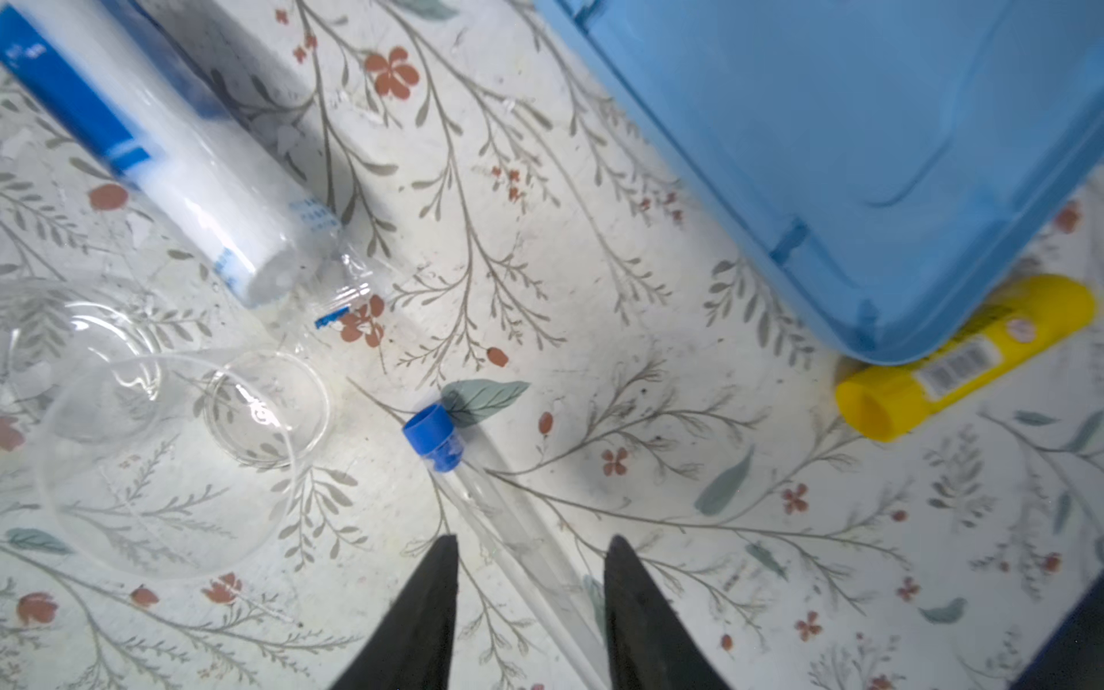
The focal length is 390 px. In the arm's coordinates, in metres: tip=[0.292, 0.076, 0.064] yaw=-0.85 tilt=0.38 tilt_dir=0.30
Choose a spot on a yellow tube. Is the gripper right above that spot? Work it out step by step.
Yellow tube: at (968, 357)
Where the gripper would land: (504, 458)
Gap right in the picture ≈ 0.175 m
Gap up in the picture ≈ 0.035 m
Picture right, in the arm's axes = (cos(yaw), sin(yaw)) = (cos(-0.85), sin(-0.85)) = (0.660, -0.751)
Picture up, in the arm's axes = (-sin(yaw), cos(yaw)) = (0.751, 0.660)
Move = gap right · picture right + gap up · picture up = 0.175 · (0.660, -0.751) + 0.035 · (0.751, 0.660) = (0.142, -0.108) m
Target = tip + move = (0.292, 0.076) + (0.142, -0.108) = (0.434, -0.032) m
Length of the move = √(0.142² + (-0.108)²) = 0.178 m
Lined up (within 0.02 m)? 0.178 ≥ 0.02, so no
